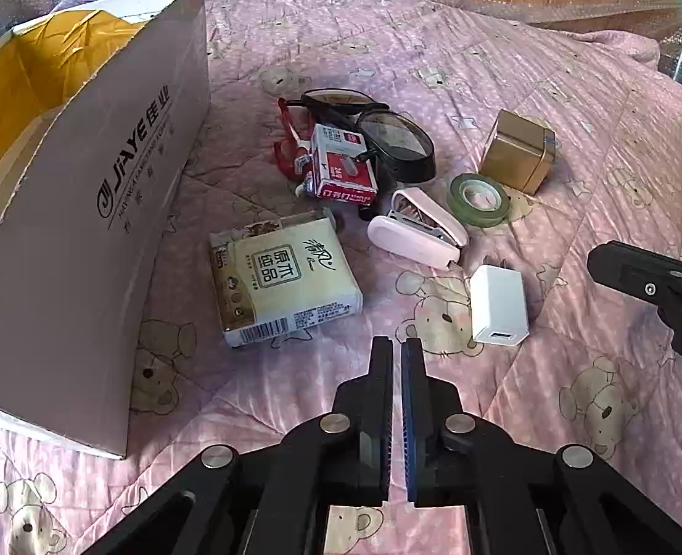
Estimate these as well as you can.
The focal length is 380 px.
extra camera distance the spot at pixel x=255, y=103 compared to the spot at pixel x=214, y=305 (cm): 11.0
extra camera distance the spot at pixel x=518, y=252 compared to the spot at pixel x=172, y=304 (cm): 3.6
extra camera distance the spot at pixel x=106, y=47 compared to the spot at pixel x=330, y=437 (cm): 17.6
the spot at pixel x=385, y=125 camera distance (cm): 26.9
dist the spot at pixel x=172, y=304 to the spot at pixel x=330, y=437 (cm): 16.8
